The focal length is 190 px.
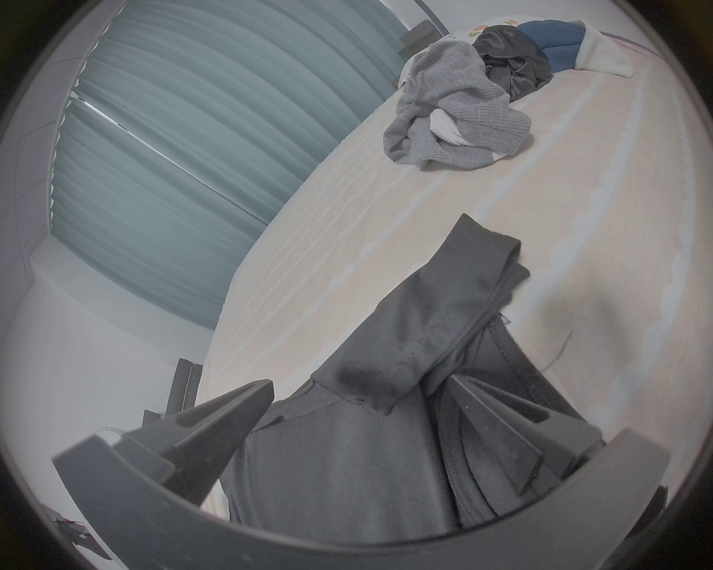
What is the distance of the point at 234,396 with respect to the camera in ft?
0.210

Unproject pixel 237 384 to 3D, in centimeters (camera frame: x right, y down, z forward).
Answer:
(-23.8, 19.7, 32.1)

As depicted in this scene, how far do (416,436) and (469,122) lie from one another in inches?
10.22

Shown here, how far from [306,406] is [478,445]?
0.151 m

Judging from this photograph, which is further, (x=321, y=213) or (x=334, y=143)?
(x=334, y=143)

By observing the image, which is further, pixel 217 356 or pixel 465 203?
pixel 217 356

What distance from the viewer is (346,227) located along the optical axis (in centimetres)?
28.7

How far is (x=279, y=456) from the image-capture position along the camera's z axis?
15.4 centimetres

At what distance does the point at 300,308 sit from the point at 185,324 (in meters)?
2.475

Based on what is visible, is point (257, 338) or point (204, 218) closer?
point (257, 338)

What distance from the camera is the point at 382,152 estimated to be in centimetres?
34.8

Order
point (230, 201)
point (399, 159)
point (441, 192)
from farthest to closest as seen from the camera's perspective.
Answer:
point (230, 201)
point (399, 159)
point (441, 192)

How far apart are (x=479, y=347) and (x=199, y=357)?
259.0cm

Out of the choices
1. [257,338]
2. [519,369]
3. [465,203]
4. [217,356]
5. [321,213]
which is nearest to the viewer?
[519,369]

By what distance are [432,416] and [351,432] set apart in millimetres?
66

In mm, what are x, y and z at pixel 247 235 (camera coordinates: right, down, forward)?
(-862, -402, 1372)

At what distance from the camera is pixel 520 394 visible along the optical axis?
7.0cm

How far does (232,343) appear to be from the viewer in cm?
46.3

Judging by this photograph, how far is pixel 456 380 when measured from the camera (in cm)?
8.2

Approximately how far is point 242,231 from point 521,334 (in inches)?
65.21

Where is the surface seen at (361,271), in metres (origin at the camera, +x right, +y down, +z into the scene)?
(0.005, -0.016, 0.211)

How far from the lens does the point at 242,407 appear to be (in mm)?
62

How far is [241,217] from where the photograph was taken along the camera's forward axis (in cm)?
126.4
